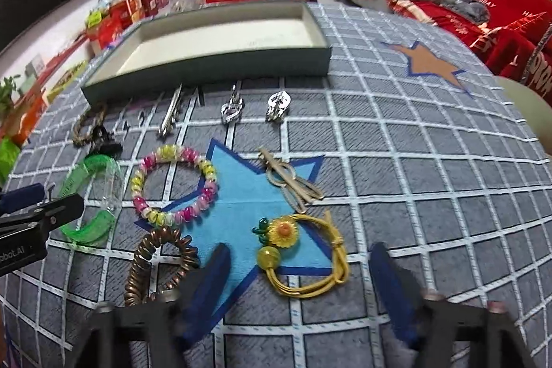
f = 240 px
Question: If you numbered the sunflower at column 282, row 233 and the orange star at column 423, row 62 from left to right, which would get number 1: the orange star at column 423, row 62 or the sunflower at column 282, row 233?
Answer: The sunflower

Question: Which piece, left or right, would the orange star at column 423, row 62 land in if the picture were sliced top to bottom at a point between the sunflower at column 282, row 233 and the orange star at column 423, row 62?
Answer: Right

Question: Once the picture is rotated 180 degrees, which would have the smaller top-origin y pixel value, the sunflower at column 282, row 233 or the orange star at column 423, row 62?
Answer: The sunflower

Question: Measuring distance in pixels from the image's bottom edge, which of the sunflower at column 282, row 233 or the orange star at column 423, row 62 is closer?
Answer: The sunflower

